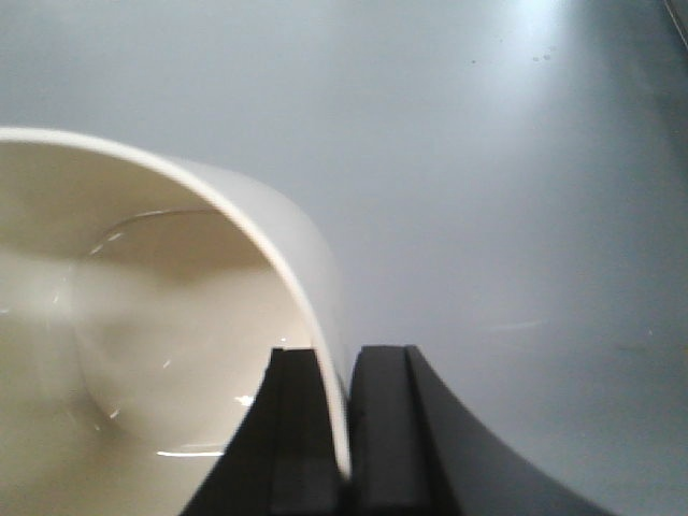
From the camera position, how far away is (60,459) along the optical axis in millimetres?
160

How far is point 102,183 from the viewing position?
13.7 cm

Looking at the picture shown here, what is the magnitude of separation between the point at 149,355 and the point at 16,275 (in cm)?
4.5

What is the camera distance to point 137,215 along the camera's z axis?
158mm

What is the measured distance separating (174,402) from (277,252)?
0.090 metres

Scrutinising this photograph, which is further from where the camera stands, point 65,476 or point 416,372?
point 65,476

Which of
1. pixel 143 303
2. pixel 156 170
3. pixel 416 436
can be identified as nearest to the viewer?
pixel 416 436

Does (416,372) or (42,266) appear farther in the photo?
(42,266)

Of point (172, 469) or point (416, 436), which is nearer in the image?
point (416, 436)

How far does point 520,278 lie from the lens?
1378 millimetres

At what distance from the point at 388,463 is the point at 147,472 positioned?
110mm

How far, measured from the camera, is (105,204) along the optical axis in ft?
0.482

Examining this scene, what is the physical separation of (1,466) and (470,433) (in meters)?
0.205

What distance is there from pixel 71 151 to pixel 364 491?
9.7 centimetres

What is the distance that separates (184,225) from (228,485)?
10.1 centimetres

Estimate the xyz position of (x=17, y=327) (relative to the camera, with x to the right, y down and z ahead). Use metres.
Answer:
(-0.098, 0.026, 0.162)

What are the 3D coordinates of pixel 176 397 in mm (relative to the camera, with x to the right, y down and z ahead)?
(-52, 49, 167)

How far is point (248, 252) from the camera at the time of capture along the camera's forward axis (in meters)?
0.164

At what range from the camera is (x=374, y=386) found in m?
0.097

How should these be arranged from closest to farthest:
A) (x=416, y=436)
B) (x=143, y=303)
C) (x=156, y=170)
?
(x=416, y=436) → (x=156, y=170) → (x=143, y=303)

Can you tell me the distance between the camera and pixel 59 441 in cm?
16.3

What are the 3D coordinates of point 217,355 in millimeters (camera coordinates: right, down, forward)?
(-40, 36, 169)

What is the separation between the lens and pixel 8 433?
161 mm
